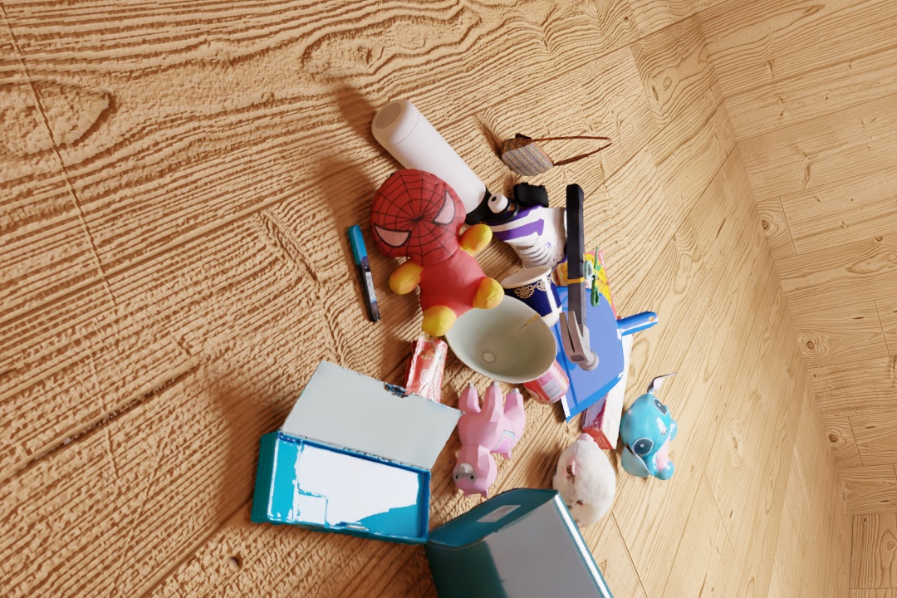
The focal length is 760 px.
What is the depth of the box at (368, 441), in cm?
85.1
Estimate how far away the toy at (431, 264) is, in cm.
99.8
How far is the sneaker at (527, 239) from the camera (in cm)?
126.7
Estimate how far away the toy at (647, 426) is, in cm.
152.5
